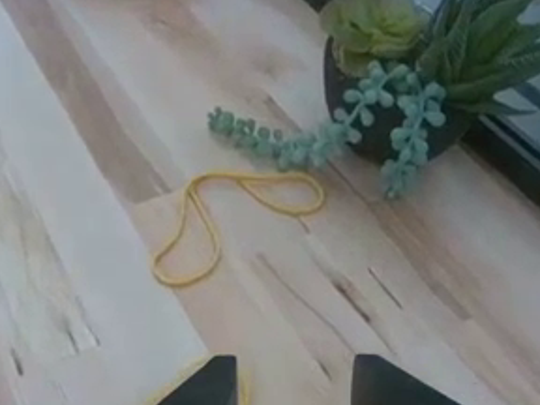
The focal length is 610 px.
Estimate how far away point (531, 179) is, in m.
0.37
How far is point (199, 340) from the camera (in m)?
0.29
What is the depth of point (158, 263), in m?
0.32
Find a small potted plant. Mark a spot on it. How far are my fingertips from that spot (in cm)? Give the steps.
Where the fingertips would meet: pixel (299, 377), depth: about 10.9 cm
Small potted plant: pixel (420, 66), depth: about 31.8 cm
Ahead = object depth - fingertip depth = 31.8 - 10.9 = 20.9 cm
Right of the fingertips: about 8.4 cm
Down from the fingertips: about -12.7 cm
Total distance = sqrt(ahead^2 + right^2 + down^2) = sqrt(20.9^2 + 8.4^2 + (-12.7)^2) = 25.9 cm
